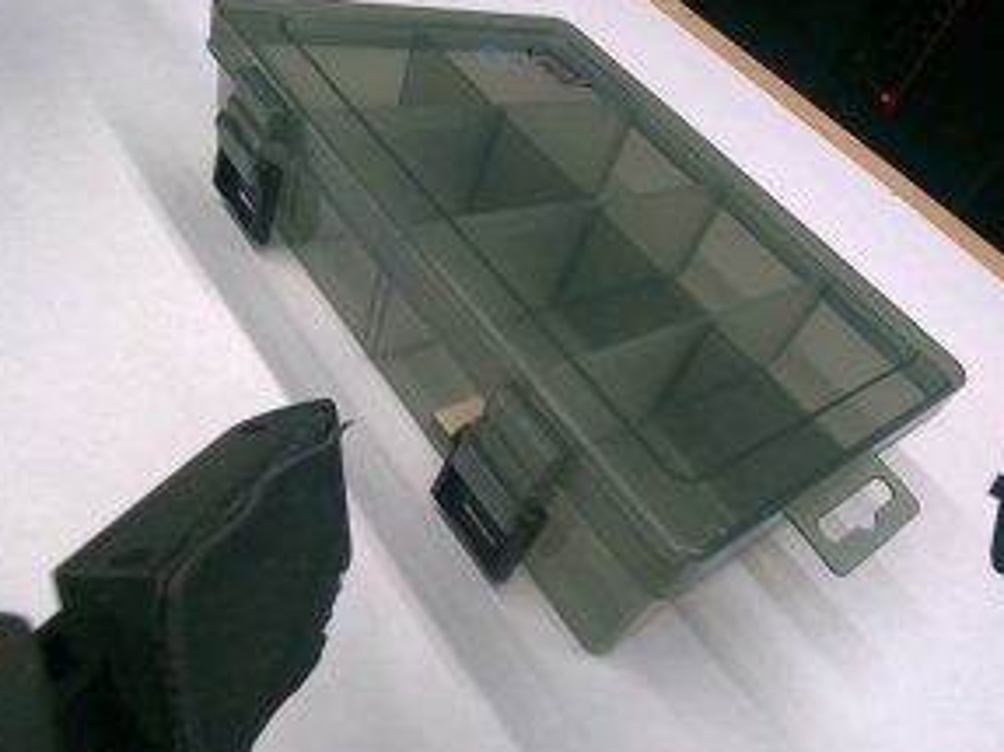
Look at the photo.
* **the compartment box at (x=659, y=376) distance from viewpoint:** 20 cm
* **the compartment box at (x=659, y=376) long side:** 21 cm
